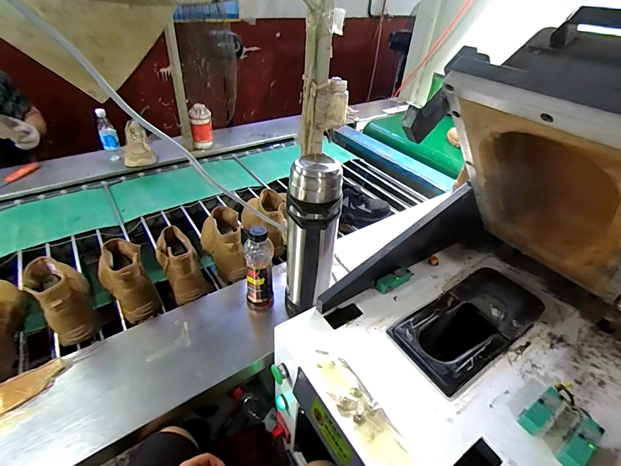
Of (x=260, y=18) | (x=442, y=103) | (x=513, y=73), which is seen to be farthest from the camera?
(x=260, y=18)

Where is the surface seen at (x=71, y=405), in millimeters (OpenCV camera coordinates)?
(-442, 319, 606)

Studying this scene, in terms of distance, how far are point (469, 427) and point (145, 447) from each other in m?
0.537

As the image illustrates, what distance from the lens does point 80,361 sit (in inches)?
26.14

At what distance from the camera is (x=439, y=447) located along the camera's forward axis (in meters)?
0.475

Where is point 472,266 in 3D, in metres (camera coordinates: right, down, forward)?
(0.384, 0.079, 0.775)

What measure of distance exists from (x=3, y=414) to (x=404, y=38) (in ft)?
9.061

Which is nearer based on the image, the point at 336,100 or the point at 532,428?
the point at 532,428

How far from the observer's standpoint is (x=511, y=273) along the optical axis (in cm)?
76.7

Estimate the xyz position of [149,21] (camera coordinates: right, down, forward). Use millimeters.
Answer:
(-211, -277, 428)

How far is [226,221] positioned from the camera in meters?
0.890

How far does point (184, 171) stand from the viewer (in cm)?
132.2

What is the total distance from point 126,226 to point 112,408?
608mm

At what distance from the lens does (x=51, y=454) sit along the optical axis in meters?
0.544

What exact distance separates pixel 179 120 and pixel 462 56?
1.196 metres

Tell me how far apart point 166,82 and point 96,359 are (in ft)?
5.978

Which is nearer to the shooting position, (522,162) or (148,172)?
(522,162)

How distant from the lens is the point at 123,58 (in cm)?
41.9

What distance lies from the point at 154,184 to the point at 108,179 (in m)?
0.141

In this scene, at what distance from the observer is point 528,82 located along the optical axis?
0.370 m

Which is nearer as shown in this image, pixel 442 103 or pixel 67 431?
pixel 442 103

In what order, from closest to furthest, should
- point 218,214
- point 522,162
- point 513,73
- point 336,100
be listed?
point 513,73
point 522,162
point 336,100
point 218,214

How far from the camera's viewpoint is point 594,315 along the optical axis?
2.228 feet
